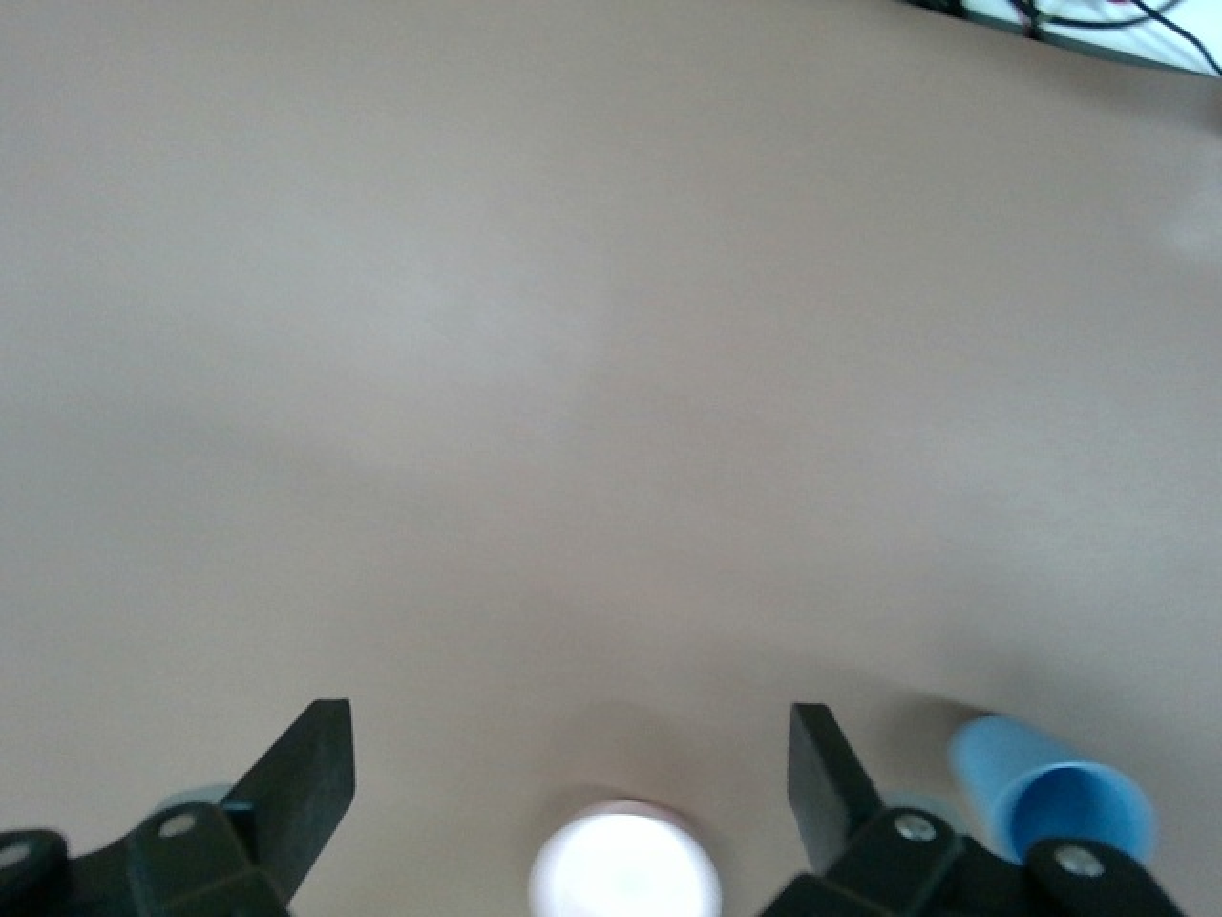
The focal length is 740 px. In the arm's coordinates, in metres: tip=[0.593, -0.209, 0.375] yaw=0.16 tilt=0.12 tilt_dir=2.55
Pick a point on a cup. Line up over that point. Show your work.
Cup: pixel (1020, 810)
Spot straight below the gripper: (650, 547)
Gap right in the picture: about 0.231 m
Gap up in the picture: about -0.158 m
Picture right, in the arm's axes = (cos(yaw), sin(yaw)) = (cos(0.16), sin(0.16)) = (0.987, 0.159)
Picture up, in the arm's axes = (-sin(yaw), cos(yaw)) = (-0.159, 0.987)
Move = gap right * picture right + gap up * picture up = 0.231 * (0.987, 0.159) + (-0.158) * (-0.159, 0.987) = (0.253, -0.119) m
New position = tip + move = (0.593, -0.209) + (0.253, -0.119) = (0.846, -0.328) m
Length of the move = sqrt(0.253^2 + (-0.119)^2) = 0.280 m
Already lined up (within 0.02 m)? 0.280 >= 0.02, so no
